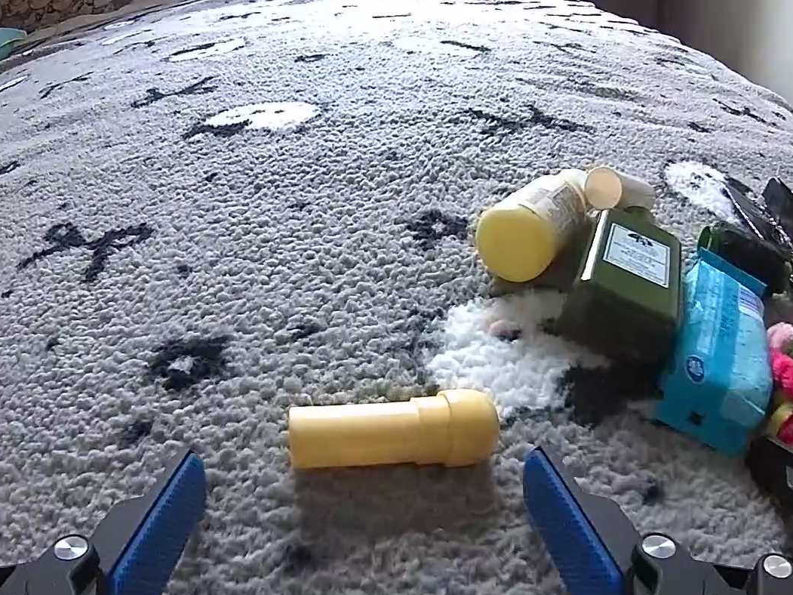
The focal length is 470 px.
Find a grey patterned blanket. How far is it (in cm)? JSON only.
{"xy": [216, 297], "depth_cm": 17.0}
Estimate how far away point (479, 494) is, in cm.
11.7
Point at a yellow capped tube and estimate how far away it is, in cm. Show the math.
Pixel: (393, 430)
Opposite edges: (286, 432), (498, 426)
Apparent span = sqrt((498 - 286)^2 + (432 - 426)^2) = 212 px
Physical span ≈ 5.5 cm
Depth = focal length * physical span / apparent span = 470 * 5.5 / 212 = 12.2 cm
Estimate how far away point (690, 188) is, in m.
0.235
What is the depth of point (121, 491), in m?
0.115
